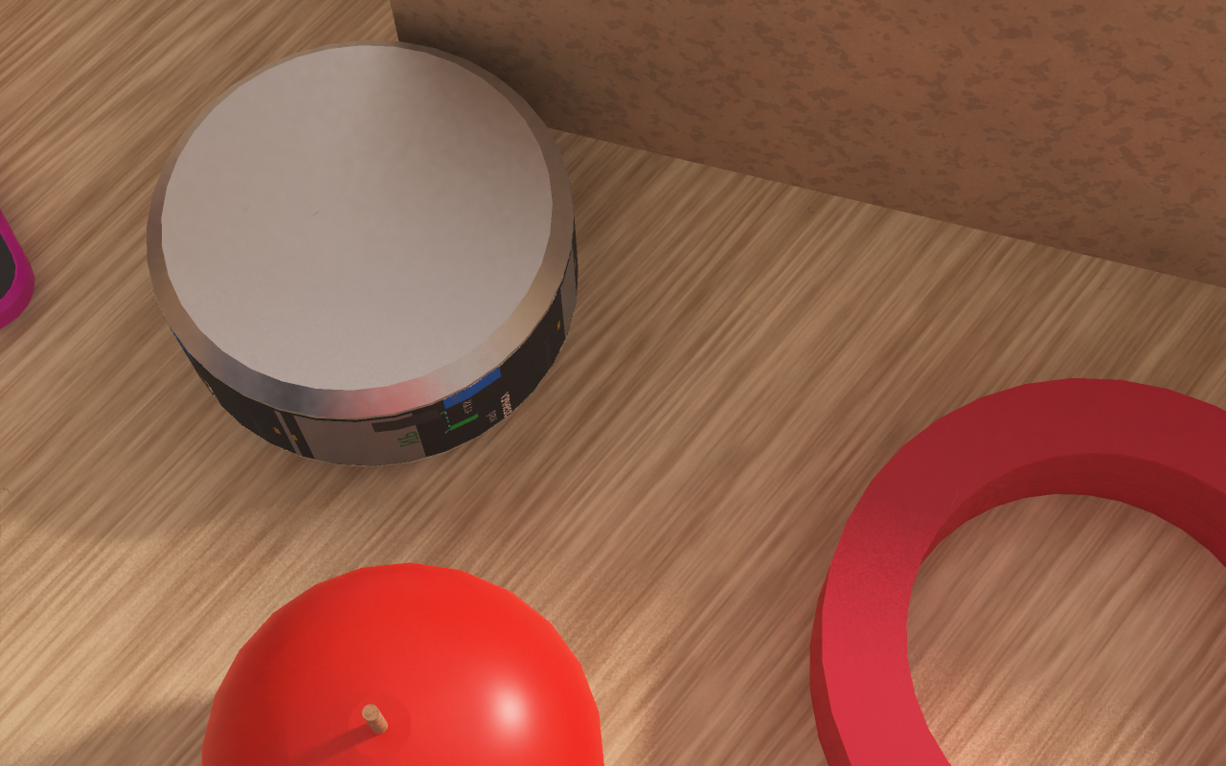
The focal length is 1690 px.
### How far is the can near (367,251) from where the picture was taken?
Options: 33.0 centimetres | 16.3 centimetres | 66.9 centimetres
33.0 centimetres

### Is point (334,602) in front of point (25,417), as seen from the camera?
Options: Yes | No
Yes

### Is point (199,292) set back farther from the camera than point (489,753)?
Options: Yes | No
Yes

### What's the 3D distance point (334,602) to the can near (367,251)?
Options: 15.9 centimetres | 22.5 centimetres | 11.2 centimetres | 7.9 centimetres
7.9 centimetres

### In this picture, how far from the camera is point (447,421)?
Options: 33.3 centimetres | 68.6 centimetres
33.3 centimetres

